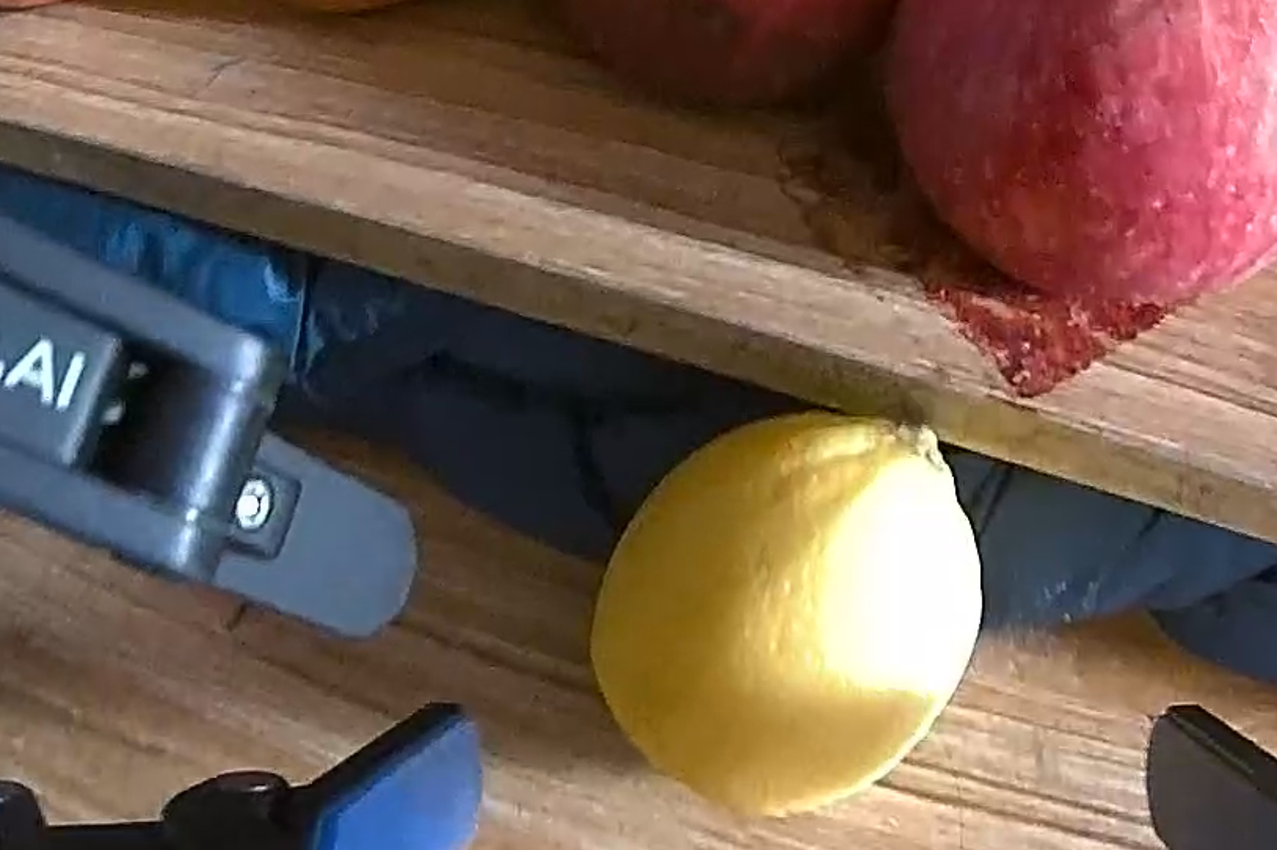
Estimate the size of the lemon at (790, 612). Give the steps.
Real span ≈ 5.9 cm
Opposite edges: (599, 688), (975, 541)
Span in pixels = sqrt((975 - 599)^2 + (688 - 541)^2) = 404 px
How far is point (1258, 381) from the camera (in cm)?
17.1
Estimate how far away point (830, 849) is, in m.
0.183
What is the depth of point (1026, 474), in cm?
18.3
